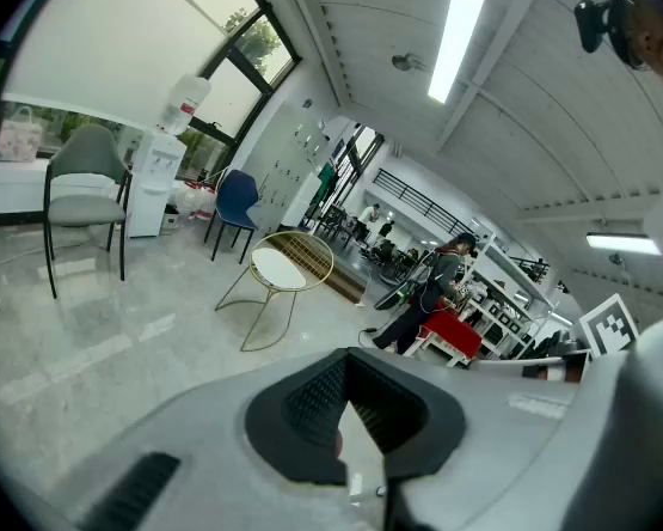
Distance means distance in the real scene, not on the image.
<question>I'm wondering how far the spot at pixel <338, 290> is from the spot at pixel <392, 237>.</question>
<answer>2496 millimetres</answer>
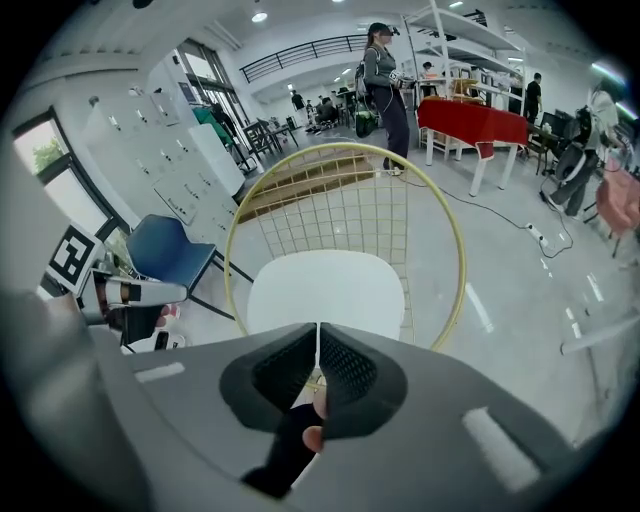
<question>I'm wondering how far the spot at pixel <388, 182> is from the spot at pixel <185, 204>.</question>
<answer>1958 millimetres</answer>
